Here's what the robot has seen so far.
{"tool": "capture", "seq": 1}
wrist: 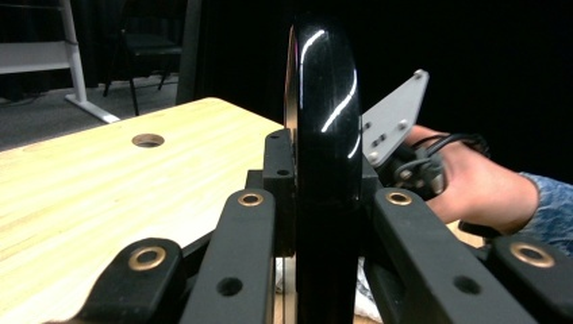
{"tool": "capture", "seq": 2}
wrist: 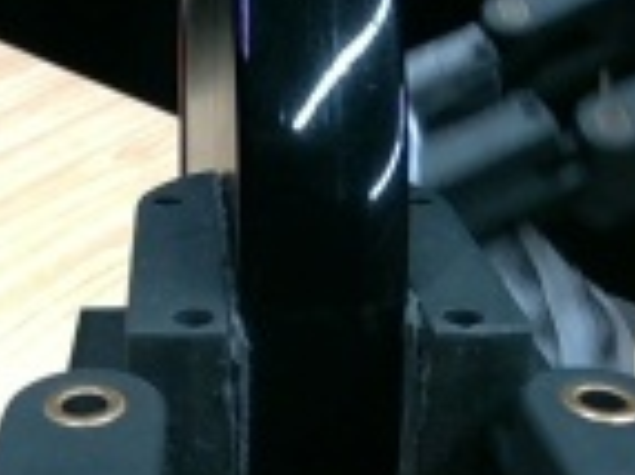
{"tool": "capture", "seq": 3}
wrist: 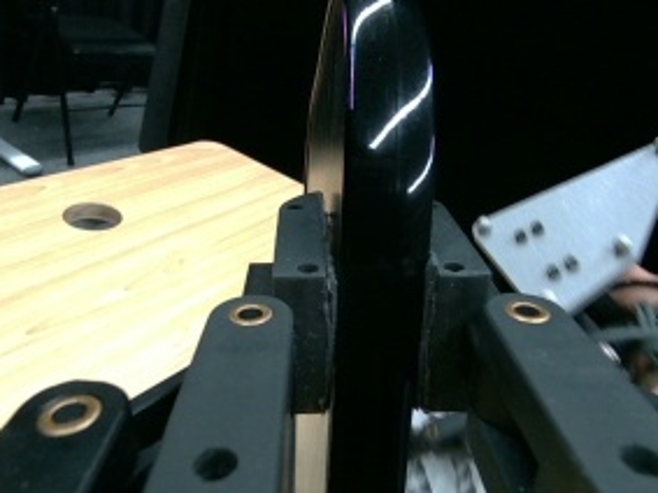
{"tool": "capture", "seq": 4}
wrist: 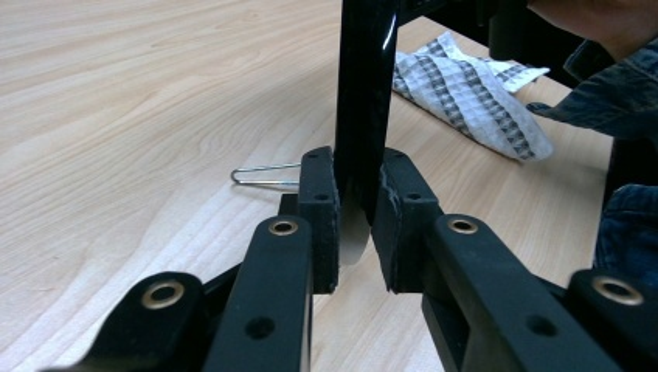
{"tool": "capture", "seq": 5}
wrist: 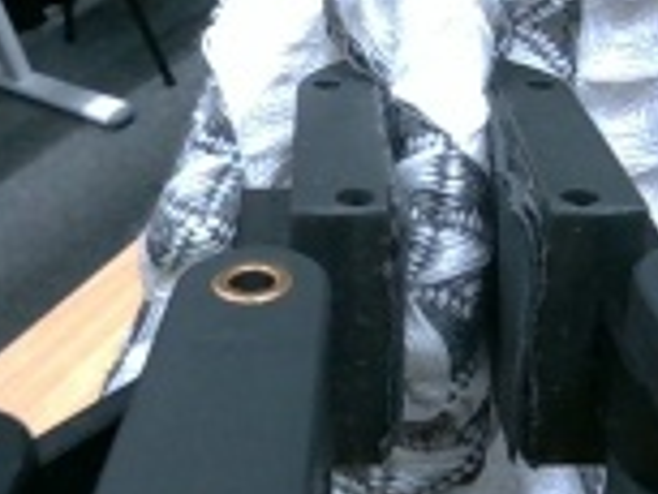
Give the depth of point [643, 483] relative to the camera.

74 millimeters.

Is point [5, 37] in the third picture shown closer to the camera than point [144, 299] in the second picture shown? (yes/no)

No.

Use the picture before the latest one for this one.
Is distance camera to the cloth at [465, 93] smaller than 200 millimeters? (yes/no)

No.

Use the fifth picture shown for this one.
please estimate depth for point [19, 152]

1914 millimeters.

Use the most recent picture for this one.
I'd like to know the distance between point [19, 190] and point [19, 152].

142 millimeters.

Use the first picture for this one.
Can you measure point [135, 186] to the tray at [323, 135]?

369 millimeters.

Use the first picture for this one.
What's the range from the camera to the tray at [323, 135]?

72 millimeters.

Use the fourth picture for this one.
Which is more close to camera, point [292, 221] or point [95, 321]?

Point [292, 221].

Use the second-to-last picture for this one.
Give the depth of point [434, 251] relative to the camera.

75 millimeters.

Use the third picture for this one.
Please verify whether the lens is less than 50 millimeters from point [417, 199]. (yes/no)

No.

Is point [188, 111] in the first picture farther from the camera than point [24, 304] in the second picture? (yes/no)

Yes.

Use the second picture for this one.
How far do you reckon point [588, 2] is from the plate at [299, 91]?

97 millimeters.

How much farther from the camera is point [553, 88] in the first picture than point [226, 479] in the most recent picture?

572 millimeters.

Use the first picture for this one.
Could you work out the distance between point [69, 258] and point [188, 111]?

383 millimeters.

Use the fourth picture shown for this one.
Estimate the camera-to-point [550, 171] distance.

319 millimeters.

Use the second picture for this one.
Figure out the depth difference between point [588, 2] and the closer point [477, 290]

75 millimeters.

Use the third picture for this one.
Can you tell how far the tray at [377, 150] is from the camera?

81 millimeters.

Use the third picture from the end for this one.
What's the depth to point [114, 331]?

340 millimeters.

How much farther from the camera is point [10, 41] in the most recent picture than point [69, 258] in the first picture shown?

1740 millimeters.

